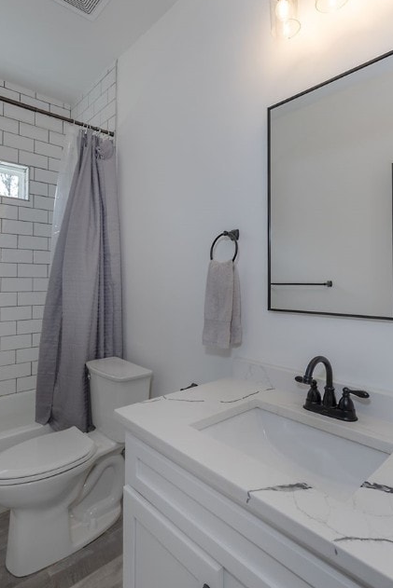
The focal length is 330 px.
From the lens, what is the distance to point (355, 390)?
36.2 inches

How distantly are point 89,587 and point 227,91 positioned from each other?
2119 mm

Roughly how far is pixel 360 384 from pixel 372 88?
2.90ft

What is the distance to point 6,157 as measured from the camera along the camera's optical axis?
2.33 meters

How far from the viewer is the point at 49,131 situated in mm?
2514

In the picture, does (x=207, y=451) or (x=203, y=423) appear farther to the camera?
(x=203, y=423)

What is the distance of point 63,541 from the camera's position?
1523 millimetres

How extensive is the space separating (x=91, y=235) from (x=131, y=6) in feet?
4.14

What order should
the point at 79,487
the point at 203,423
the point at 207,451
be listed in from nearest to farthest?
1. the point at 207,451
2. the point at 203,423
3. the point at 79,487

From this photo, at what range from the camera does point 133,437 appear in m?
0.94

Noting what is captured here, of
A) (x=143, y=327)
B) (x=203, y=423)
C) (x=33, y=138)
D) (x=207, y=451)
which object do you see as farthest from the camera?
(x=33, y=138)

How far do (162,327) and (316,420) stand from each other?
99 cm

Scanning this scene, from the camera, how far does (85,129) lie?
6.59ft

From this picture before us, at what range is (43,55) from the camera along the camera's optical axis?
208 cm

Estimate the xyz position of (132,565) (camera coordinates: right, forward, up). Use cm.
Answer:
(-18, 95, -74)

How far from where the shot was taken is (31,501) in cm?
141

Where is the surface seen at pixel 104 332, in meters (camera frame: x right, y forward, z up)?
(-0.56, 2.00, -0.22)

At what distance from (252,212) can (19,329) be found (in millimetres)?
2003

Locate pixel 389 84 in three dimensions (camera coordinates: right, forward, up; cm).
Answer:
(56, 90, 61)

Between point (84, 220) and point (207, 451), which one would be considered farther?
point (84, 220)

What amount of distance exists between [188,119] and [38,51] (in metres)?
1.30

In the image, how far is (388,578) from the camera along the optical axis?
0.43m

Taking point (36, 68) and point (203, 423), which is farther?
point (36, 68)
